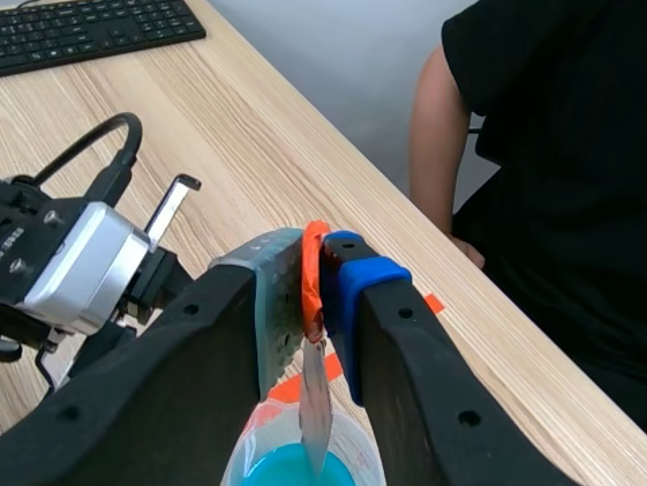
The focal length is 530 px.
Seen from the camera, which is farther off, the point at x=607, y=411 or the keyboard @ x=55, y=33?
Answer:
I'd go with the keyboard @ x=55, y=33.
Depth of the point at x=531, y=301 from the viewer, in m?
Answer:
About 0.664 m from the camera.
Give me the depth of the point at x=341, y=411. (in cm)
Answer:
About 41.6 cm.
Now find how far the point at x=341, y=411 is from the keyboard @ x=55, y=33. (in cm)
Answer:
Best guess: 58.3 cm.
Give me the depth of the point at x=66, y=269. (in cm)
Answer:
I'd say 21.2 cm.
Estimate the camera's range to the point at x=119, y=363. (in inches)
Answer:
Depth: 2.9 in.
